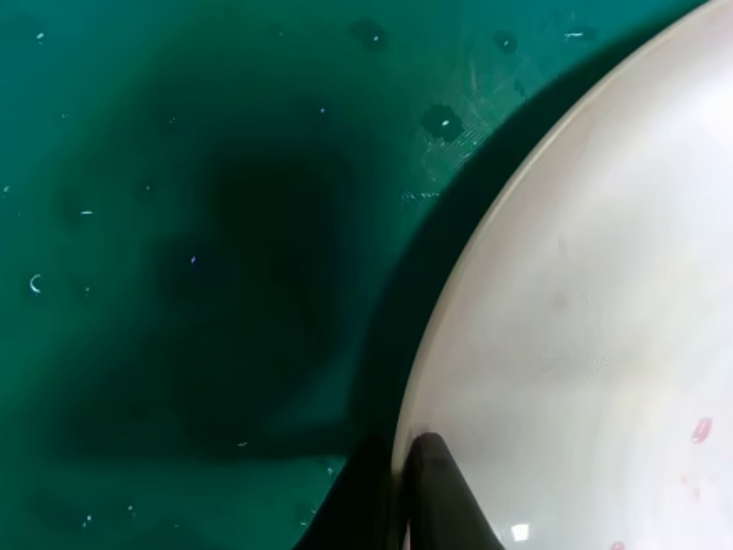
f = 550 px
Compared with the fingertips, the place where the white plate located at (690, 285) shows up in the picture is higher.
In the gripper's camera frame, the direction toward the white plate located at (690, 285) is up.
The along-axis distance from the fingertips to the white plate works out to 0.018 meters.
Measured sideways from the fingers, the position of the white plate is 0.054 meters right.
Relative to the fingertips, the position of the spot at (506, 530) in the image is lower.
